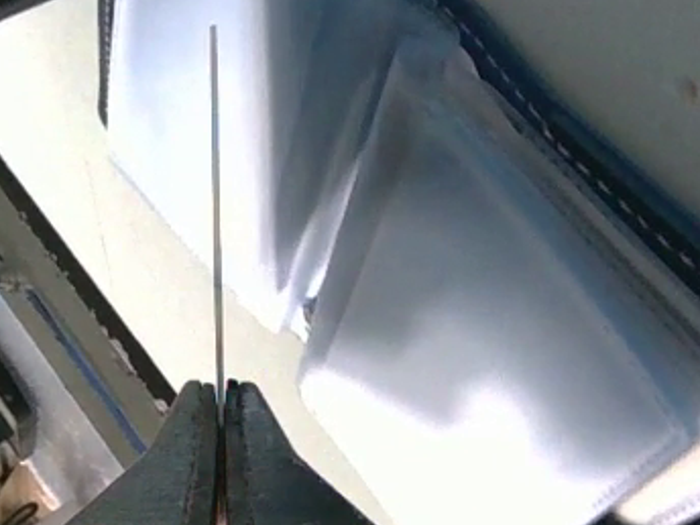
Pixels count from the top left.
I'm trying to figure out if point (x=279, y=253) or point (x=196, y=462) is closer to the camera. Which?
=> point (x=196, y=462)
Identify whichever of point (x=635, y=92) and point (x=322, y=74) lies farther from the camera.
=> point (x=322, y=74)
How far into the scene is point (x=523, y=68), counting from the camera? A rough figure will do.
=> 0.12 metres
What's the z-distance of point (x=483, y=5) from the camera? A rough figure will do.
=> 0.12 metres
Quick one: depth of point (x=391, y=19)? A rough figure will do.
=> 0.12 metres
